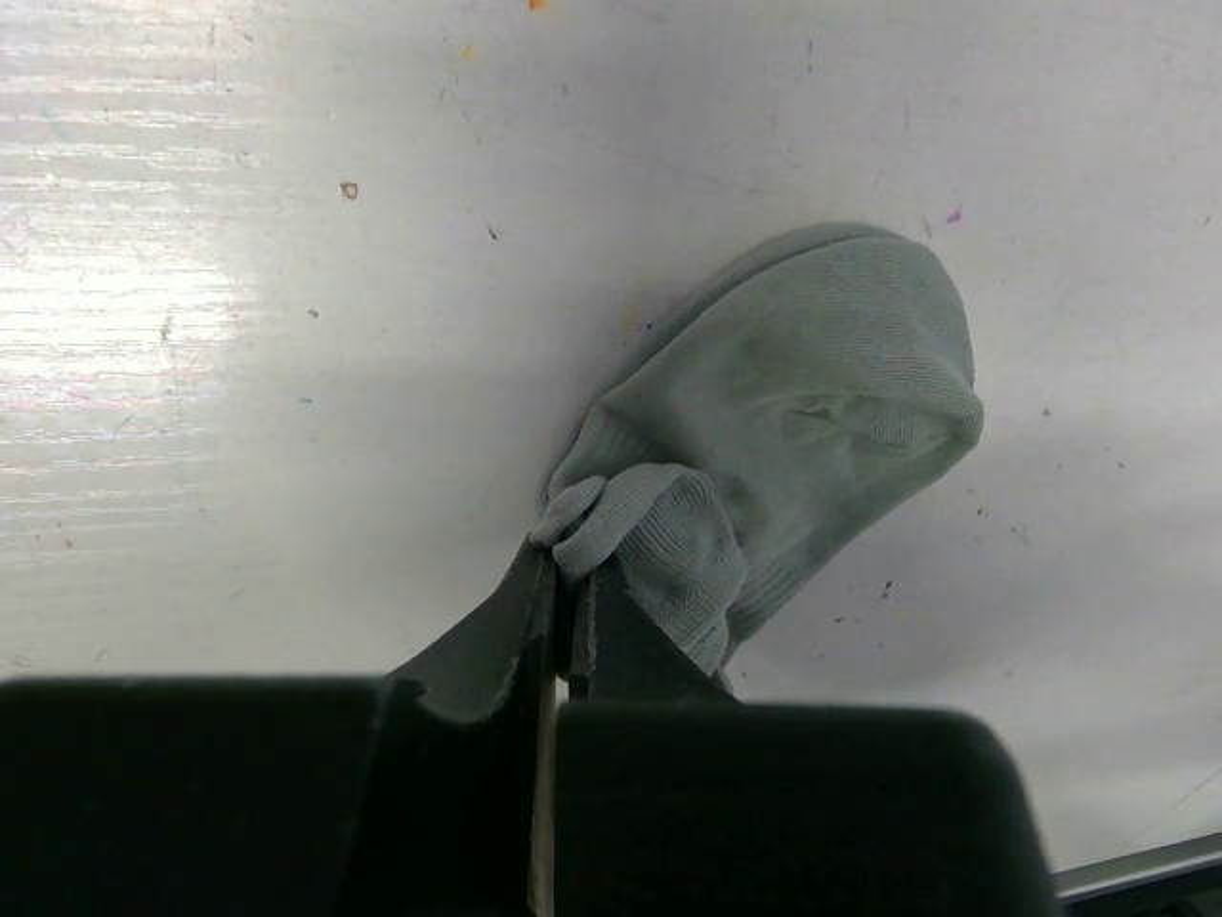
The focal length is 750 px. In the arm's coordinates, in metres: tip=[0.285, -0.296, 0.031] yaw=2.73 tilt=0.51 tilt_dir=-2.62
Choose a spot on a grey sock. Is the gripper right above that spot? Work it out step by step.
Grey sock: pixel (804, 396)
Going straight down, the gripper lands at: (553, 500)
Gap right in the image ≈ 0.053 m
Gap up in the image ≈ 0.023 m
Image right, in the arm's axes = (cos(yaw), sin(yaw)) = (cos(2.73), sin(2.73)) = (-0.916, 0.400)
Image up, in the arm's axes = (-sin(yaw), cos(yaw)) = (-0.400, -0.916)
Move = gap right · image right + gap up · image up = 0.053 · (-0.916, 0.400) + 0.023 · (-0.400, -0.916) = (-0.058, 0.000) m
Goal = tip + move = (0.285, -0.296) + (-0.058, 0.000) = (0.227, -0.296) m
Length of the move = √((-0.058)² + 0.000²) = 0.058 m
Lined up (within 0.02 m)? 0.058 ≥ 0.02, so no
